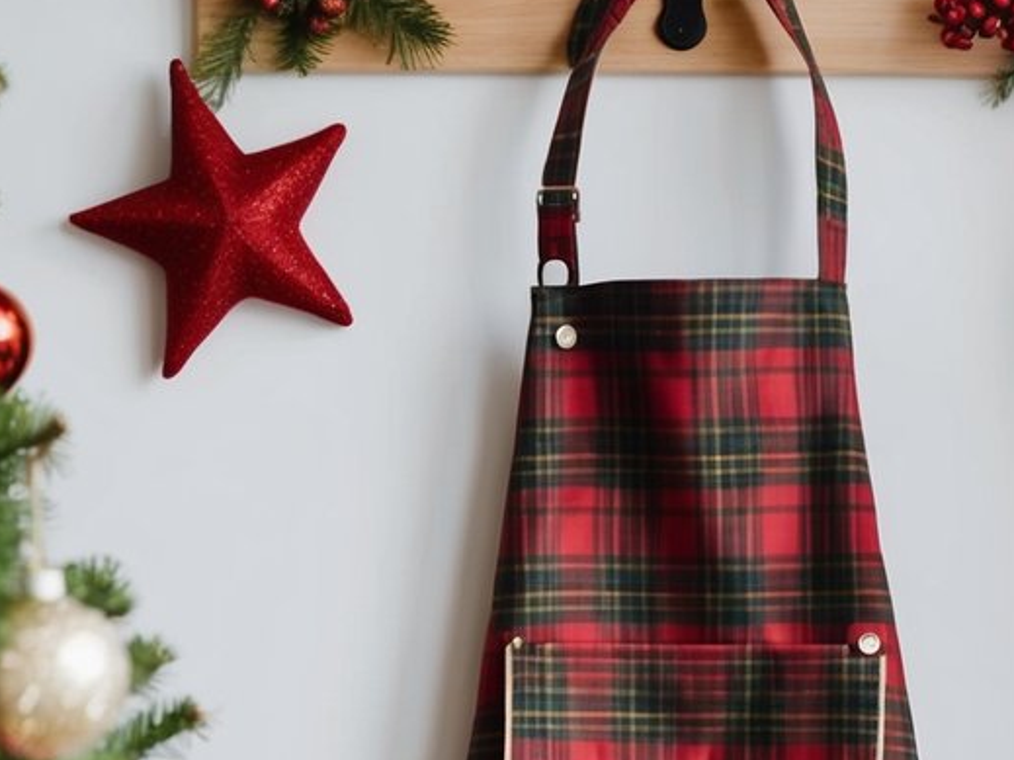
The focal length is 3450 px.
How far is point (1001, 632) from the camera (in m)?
1.728
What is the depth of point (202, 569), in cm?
172.5
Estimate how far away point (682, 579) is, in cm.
168.3
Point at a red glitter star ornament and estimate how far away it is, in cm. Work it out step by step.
Pixel: (225, 225)
Edges: (182, 63), (239, 301)
Size in pixels = √((239 − 182)² + (301 − 63)²) = 245 px
Physical size ≈ 11.9 cm
Depth = focal length × physical size ÷ size in pixels = 3450 × 11.9 ÷ 245 = 167.6 cm
